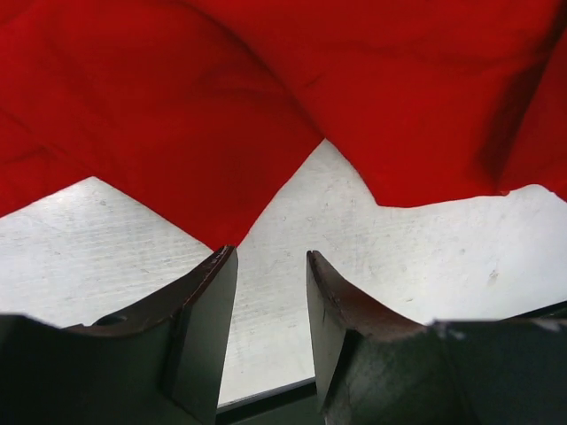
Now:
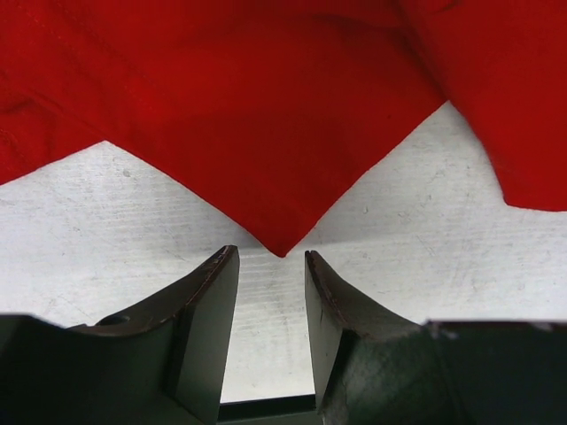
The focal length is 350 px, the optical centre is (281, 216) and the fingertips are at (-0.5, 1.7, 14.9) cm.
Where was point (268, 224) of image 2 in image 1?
[215, 234]
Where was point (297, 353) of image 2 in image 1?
[246, 351]
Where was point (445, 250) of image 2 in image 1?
[345, 244]
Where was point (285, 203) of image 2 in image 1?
[226, 216]
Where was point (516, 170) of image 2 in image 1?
[377, 180]
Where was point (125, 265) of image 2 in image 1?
[97, 282]
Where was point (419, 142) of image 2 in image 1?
[312, 166]
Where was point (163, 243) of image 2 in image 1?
[131, 258]
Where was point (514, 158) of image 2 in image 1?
[373, 172]
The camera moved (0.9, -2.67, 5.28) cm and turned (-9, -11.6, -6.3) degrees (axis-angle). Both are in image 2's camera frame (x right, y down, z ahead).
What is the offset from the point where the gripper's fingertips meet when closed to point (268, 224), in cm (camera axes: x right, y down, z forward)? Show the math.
In image 1: (215, 234)
Lens distortion: small
Corrected for the turn = (215, 234) rotated by (9, 11.6, 6.3) degrees = (288, 176)
Shift in y = 176 - 224 = -48 px
Pixels from centre = 176 - 216 = -40 px
Depth = (focal length * move down - pixels from centre * move ahead) / shift = (350 * (-2.67) - (-40) * 5.28) / (-48) = (-934.5 - (-211.2)) / (-48) = -723.3 / (-48) = 15.1 cm
Right of the camera = (x - centre x) * depth / focal length = (268 - 281) * 15.1 / 350 = -0.6 cm
Down from the camera = (y - centre y) * depth / focal length = (224 - 216) * 15.1 / 350 = 0.3 cm
Offset = (right, down, depth) - fingertips = (-0.6, 0.3, 15.1) - (-0.5, 1.7, 14.9) = (-0.1, -1.4, 0.2) cm
Between the fingers? maybe
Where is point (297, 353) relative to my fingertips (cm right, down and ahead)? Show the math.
In image 1: (246, 351)
Lens distortion: small
Corrected for the turn = (246, 351) rotated by (9, 11.6, 6.3) degrees = (306, 290)
Shift in y = 290 - 353 = -63 px
Pixels from centre = 290 - 216 = 74 px
Depth = (focal length * move down - pixels from centre * move ahead) / shift = (350 * (-2.67) - 74 * 5.28) / (-63) = (-934.5 - 390.72) / (-63) = -1325.22 / (-63) = 21.0 cm
Right of the camera = (x - centre x) * depth / focal length = (297 - 281) * 21.0 / 350 = 1.0 cm
Down from the camera = (y - centre y) * depth / focal length = (353 - 216) * 21.0 / 350 = 8.2 cm
Offset = (right, down, depth) - fingertips = (1.0, 8.2, 21.0) - (-0.5, 1.7, 14.9) = (1.5, 6.5, 6.1) cm
Between the fingers? no
